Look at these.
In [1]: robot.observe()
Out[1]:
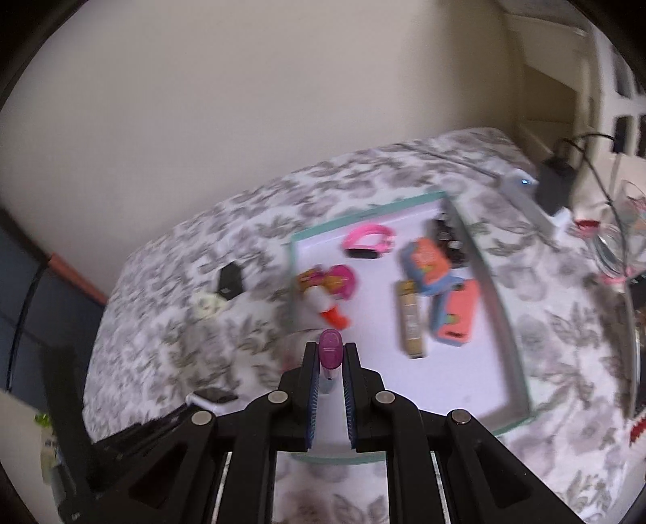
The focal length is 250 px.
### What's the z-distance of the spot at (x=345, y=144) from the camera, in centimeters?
About 47.3 cm.

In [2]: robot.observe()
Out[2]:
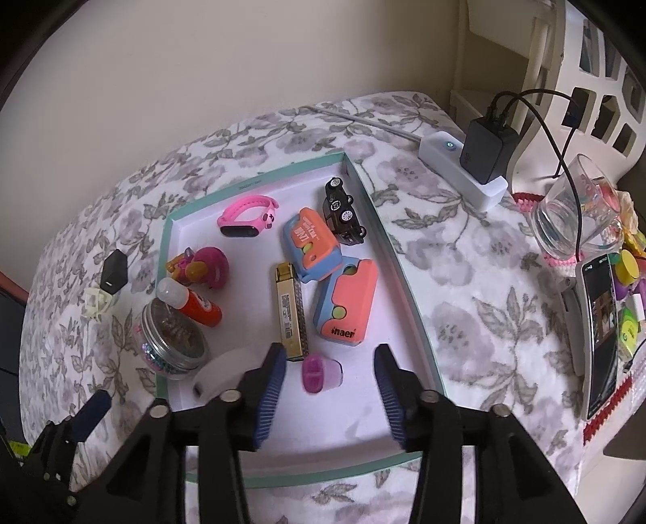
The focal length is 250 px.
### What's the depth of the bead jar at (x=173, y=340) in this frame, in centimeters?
About 16.5 cm.

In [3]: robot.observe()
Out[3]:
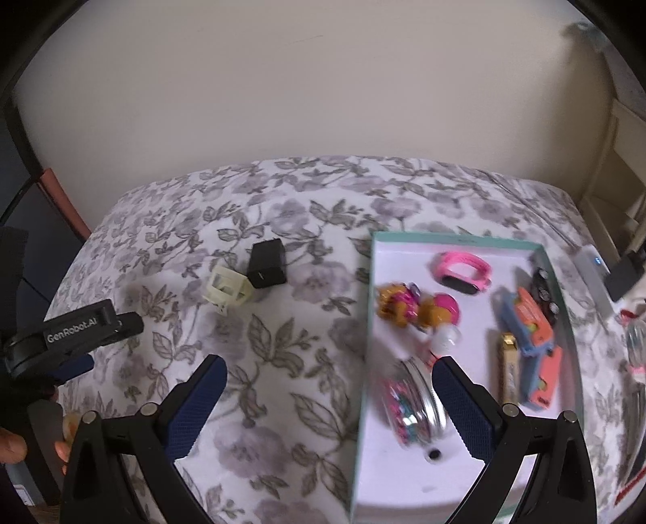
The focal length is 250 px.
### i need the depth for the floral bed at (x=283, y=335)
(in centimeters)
About 25.3 cm.

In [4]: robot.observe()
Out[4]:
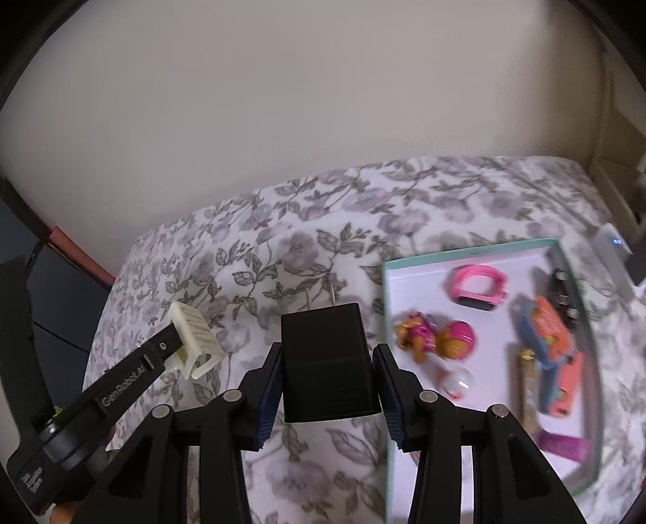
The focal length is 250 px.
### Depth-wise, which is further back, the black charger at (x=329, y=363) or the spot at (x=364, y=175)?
The spot at (x=364, y=175).

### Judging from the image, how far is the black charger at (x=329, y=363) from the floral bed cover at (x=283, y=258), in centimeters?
About 28.1 cm.

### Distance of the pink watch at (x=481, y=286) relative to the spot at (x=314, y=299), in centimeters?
About 20.3 cm.

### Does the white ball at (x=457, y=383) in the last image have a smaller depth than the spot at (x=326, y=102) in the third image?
Yes.

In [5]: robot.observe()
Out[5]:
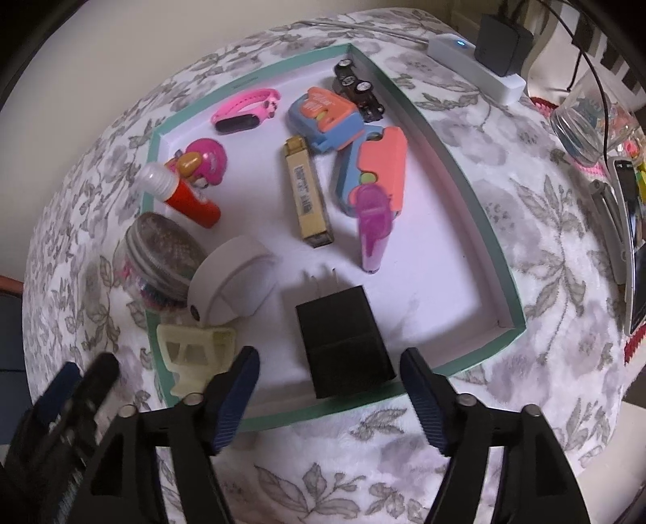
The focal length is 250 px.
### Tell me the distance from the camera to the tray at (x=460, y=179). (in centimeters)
About 12.7 cm.

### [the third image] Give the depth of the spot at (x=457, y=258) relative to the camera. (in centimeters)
About 25.6 cm.

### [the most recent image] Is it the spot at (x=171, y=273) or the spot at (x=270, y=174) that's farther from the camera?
The spot at (x=270, y=174).

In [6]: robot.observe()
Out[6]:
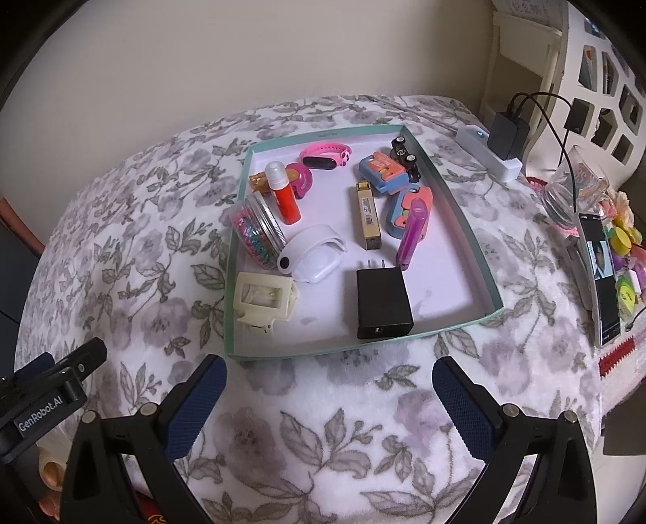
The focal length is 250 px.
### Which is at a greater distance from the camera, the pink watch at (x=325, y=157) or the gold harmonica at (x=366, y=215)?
The pink watch.

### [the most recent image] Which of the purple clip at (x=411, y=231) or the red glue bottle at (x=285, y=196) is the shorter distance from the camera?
The purple clip.

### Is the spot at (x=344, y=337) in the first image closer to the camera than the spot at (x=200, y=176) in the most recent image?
Yes.

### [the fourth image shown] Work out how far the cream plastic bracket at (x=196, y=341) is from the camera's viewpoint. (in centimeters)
About 14.6 cm.

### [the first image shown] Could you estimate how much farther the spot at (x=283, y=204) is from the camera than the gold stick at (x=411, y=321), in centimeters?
About 22.3 cm.

